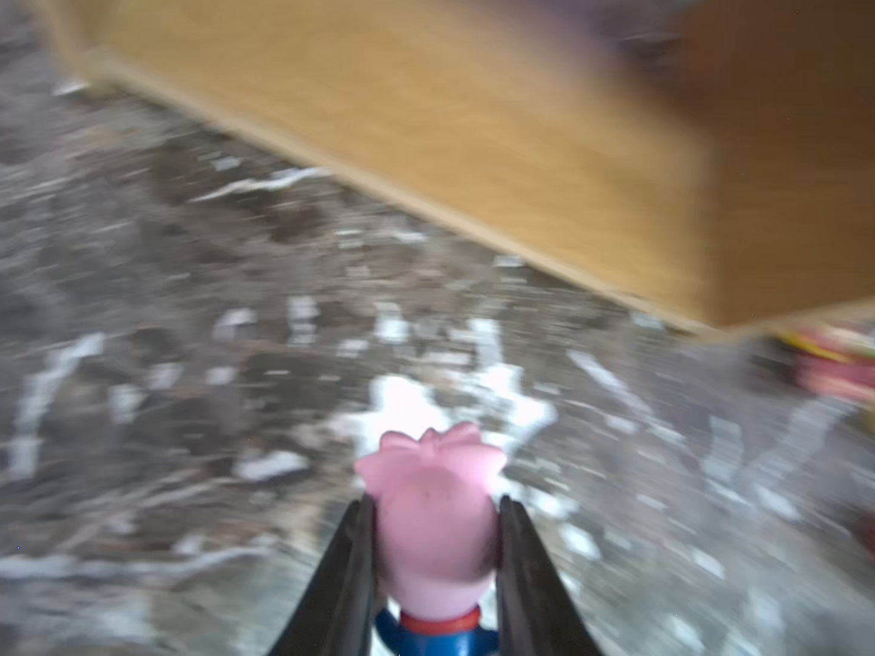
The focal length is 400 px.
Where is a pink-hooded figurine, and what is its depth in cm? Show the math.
Pixel: (427, 477)
Opposite edges: (376, 539), (497, 539)
Size in the image = 497 − 376 = 121 px
Actual size ≈ 2.5 cm
Depth = focal length × actual size / size in the image = 400 × 2.5 / 121 = 8.3 cm
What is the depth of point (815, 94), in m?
0.209
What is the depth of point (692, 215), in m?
0.247
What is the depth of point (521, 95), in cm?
21.3
